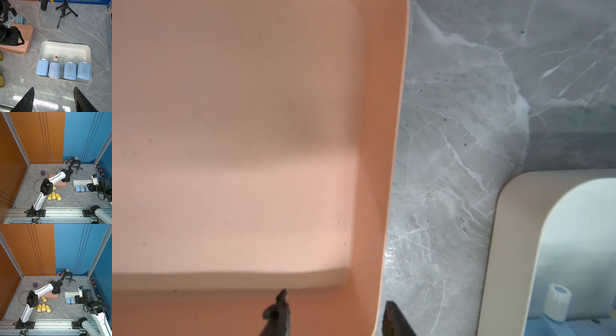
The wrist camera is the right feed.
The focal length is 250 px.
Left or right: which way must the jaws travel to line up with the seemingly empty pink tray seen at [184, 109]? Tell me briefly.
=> Left, judging by the image.
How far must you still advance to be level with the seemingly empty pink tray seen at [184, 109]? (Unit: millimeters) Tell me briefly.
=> Close to 70 millimetres.
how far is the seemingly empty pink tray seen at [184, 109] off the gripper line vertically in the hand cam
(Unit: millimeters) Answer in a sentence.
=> Go 57 millimetres up.
